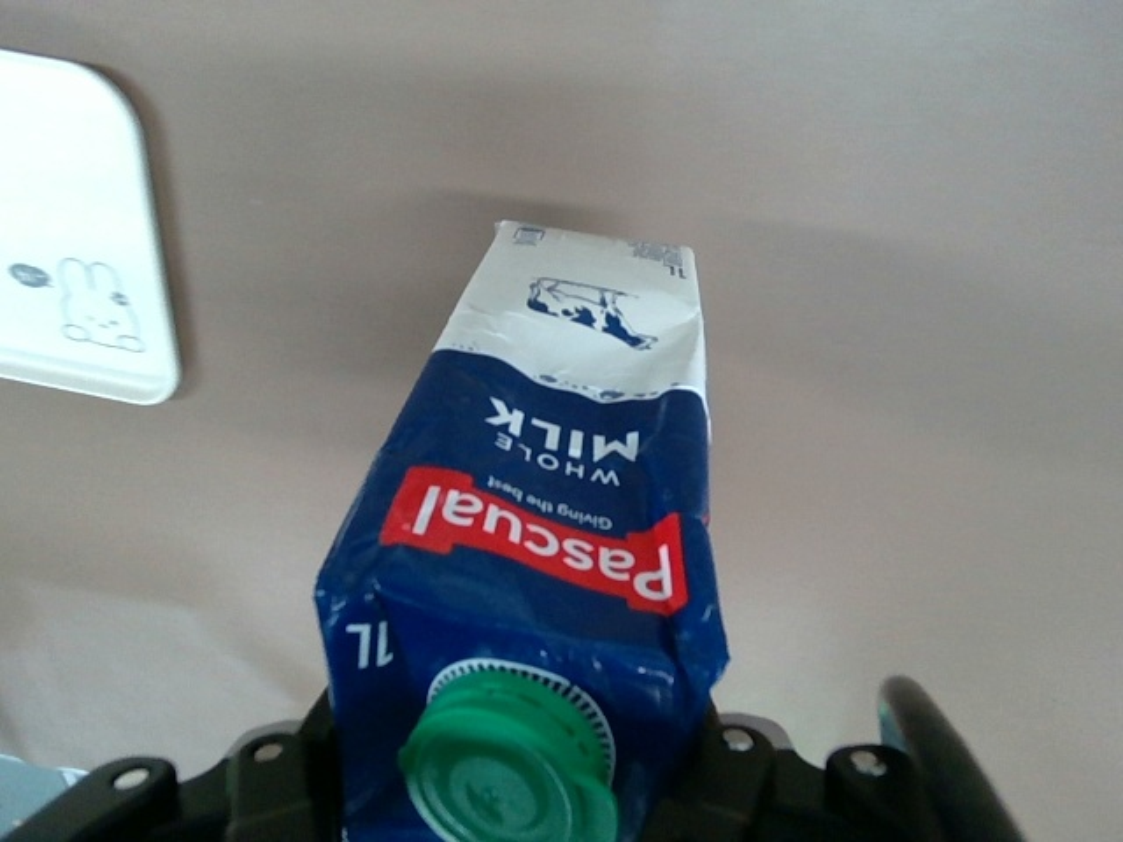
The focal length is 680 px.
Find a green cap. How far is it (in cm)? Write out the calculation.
Position in the image: (507, 772)
Edge pixels: (399, 755), (607, 755)
Span in pixels = 607 - 399 = 208 px
Actual span: about 3.3 cm
Distance from the camera = focal length * actual span / span in pixels = 680 * 3.3 / 208 = 10.8 cm
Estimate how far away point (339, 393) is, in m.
0.473
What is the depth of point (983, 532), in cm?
45.1
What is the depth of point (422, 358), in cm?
44.9
